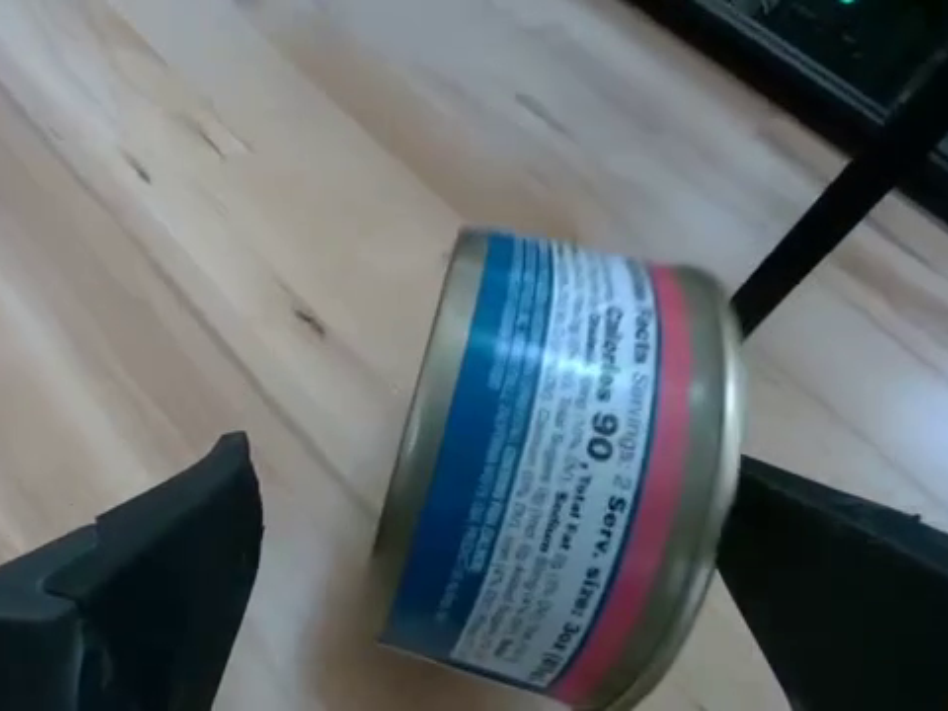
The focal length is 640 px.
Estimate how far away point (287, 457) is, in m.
0.160
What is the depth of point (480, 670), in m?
0.097
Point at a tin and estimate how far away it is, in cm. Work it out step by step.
Pixel: (563, 482)
Opposite edges: (405, 426), (726, 512)
Size in pixels = sqrt((726 - 405)^2 + (512 - 426)^2) = 332 px
Real size ≈ 4.4 cm
Depth = focal length * real size / size in pixels = 640 * 4.4 / 332 = 8.5 cm
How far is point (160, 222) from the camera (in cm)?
19.4
